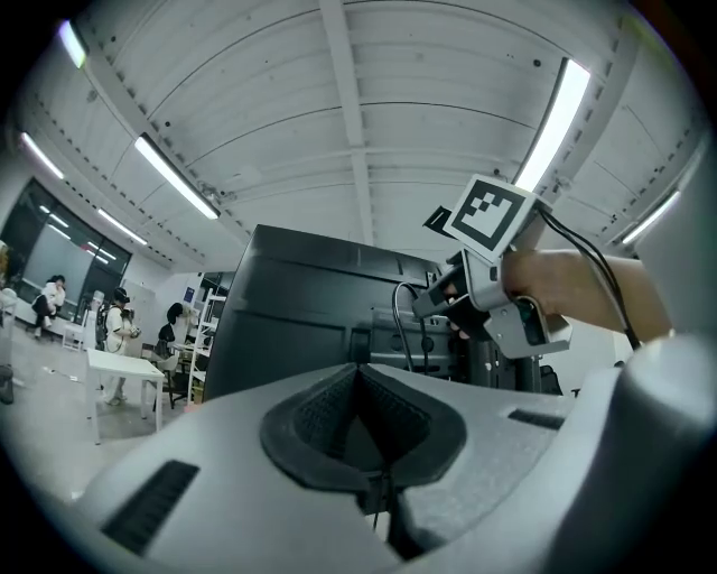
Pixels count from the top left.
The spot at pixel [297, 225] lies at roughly 221.5 cm from the camera.
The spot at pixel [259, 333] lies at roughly 31.3 cm from the camera.
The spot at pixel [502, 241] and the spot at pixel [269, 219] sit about 253.0 cm from each other.
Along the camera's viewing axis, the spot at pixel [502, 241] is 9.8 cm out.
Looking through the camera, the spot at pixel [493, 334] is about 12.6 cm away.
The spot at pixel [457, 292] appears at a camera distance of 16.3 cm.
